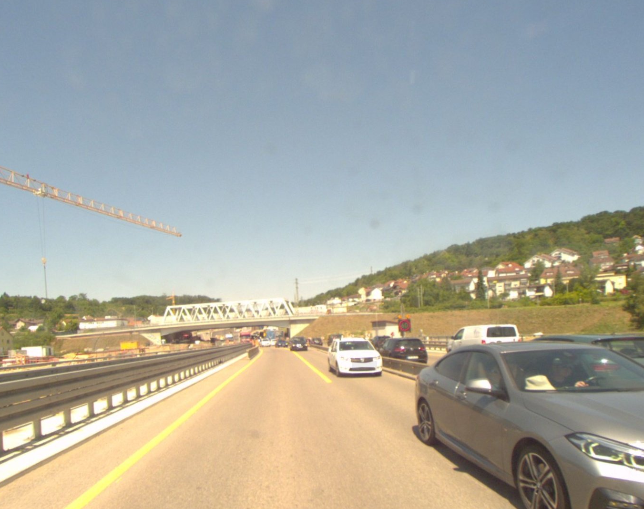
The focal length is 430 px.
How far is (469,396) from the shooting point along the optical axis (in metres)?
4.93

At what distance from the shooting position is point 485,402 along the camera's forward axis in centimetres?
464

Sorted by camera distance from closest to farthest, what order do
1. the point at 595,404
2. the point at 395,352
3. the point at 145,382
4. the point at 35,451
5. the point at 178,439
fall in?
1. the point at 595,404
2. the point at 35,451
3. the point at 178,439
4. the point at 145,382
5. the point at 395,352

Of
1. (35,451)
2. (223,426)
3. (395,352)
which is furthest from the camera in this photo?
(395,352)

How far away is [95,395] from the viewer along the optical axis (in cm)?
777

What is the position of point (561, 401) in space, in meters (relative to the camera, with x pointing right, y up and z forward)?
(2.43, -1.51, 4.45)

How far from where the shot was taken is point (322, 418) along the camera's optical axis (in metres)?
8.48

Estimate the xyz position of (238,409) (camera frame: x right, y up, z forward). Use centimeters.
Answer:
(-199, -369, 978)

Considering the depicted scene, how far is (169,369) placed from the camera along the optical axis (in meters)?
13.3

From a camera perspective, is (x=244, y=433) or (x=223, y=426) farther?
(x=223, y=426)

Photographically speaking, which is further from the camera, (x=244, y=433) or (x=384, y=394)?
(x=384, y=394)

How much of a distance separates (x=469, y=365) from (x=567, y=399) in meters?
1.21

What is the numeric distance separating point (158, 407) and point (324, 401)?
426 centimetres

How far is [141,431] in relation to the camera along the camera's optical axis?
24.5 feet

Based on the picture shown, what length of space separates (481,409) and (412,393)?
78.2 inches

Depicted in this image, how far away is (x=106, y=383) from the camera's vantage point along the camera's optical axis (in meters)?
8.35

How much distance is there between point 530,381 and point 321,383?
978cm

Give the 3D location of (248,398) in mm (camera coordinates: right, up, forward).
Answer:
(-2078, -4044, 11621)

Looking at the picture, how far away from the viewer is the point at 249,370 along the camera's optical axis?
72.7 feet

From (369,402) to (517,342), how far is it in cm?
1152

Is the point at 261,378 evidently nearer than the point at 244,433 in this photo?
No

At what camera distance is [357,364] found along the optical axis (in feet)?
55.5

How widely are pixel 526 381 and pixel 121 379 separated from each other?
811 centimetres
